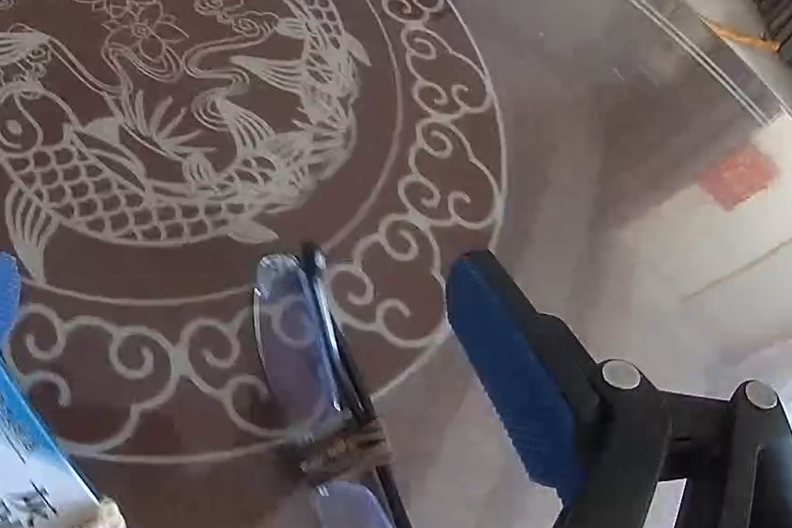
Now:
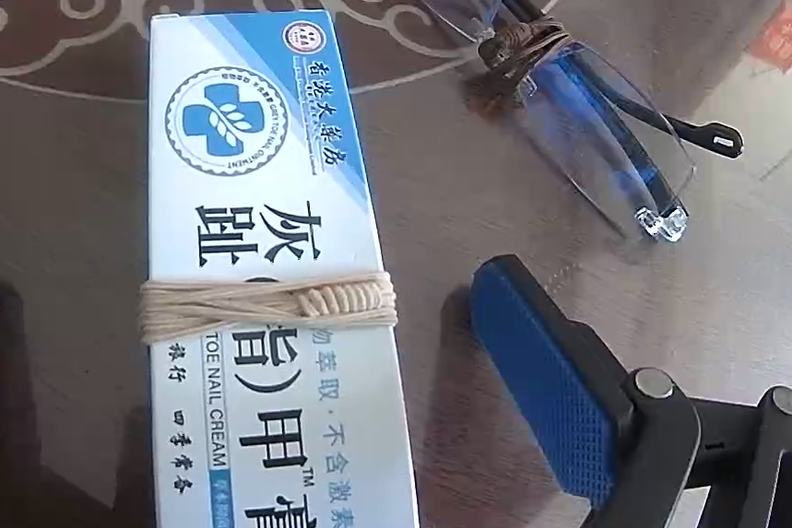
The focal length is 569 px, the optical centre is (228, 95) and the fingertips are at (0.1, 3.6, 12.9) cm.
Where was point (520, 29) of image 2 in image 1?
[334, 443]
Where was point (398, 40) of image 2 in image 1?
[230, 414]
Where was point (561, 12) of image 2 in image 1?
[407, 389]
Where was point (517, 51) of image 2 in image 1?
[324, 463]
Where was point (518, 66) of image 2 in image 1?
[320, 475]
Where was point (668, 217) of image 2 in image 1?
out of view
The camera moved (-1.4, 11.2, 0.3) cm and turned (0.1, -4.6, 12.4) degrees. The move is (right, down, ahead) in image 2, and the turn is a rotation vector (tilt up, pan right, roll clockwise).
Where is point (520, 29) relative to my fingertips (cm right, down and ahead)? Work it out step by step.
Match in image 1: (334, 443)
Lens distortion: too large to triangulate
Depth by eye: about 13.7 cm
Right of the camera: about 7.8 cm
Down from the camera: about -1.8 cm
From the fingertips = (right, down, depth) - fingertips = (7.8, -1.8, 13.7) - (0.1, 3.6, 12.9) = (7.7, -5.4, 0.8) cm
Is that point where the fingertips would close? no
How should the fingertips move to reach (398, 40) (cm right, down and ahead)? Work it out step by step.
Match in image 1: (230, 414)
Lens distortion: too large to triangulate
Depth by eye: about 15.4 cm
Right of the camera: about 4.8 cm
Down from the camera: about -1.6 cm
From the fingertips = (right, down, depth) - fingertips = (4.8, -1.6, 15.4) - (0.1, 3.6, 12.9) = (4.7, -5.2, 2.5) cm
Is that point where the fingertips would close? no
